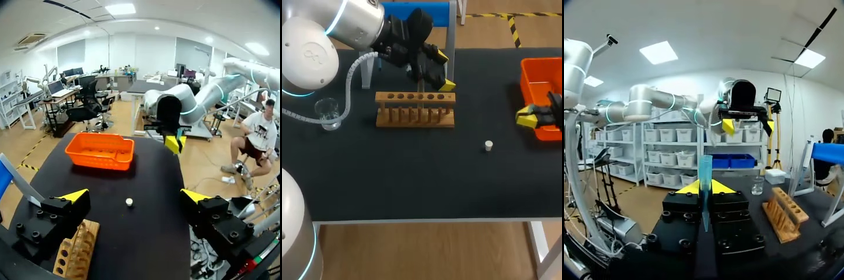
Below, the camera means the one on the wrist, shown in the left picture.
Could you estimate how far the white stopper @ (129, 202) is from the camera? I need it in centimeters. Roughly 37.5 centimeters from the viewpoint.
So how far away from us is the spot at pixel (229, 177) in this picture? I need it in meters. The depth is 1.404 meters.
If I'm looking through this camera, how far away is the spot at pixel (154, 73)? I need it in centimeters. I'd say 436.3 centimeters.
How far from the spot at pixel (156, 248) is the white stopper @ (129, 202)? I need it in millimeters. Roughly 185 millimeters.
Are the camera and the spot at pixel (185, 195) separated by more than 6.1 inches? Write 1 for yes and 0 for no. 0
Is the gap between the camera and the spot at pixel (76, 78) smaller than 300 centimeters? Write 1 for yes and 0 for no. 0
